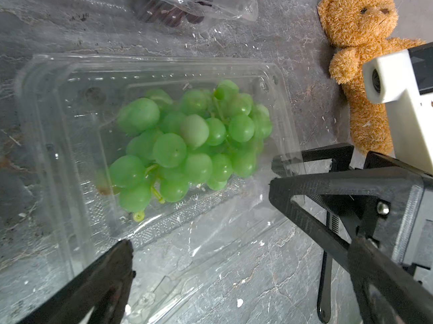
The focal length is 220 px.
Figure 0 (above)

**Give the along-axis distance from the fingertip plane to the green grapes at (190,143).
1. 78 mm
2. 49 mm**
2. 49 mm

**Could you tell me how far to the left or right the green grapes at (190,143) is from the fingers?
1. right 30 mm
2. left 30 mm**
2. left 30 mm

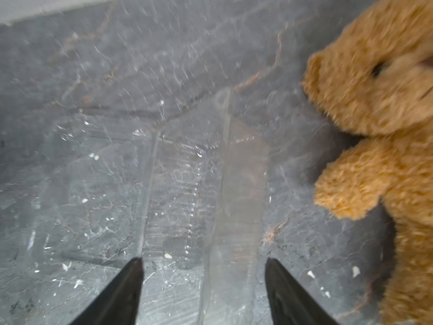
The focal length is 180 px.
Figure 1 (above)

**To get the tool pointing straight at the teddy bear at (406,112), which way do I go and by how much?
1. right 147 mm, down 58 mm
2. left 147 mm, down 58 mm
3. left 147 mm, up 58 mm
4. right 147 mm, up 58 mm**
4. right 147 mm, up 58 mm

